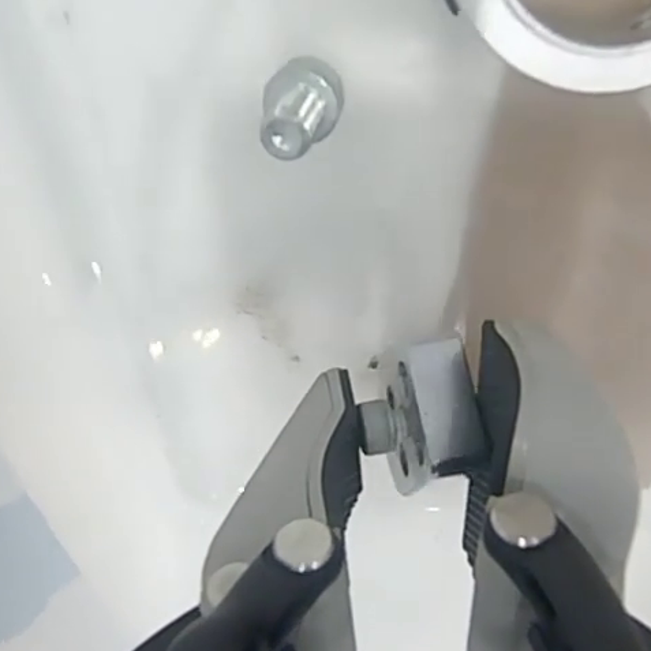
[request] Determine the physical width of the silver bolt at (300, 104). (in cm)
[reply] 1.4
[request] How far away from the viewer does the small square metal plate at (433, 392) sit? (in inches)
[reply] 4.7
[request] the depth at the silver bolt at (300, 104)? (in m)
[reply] 0.113
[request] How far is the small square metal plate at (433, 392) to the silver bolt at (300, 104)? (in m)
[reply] 0.056
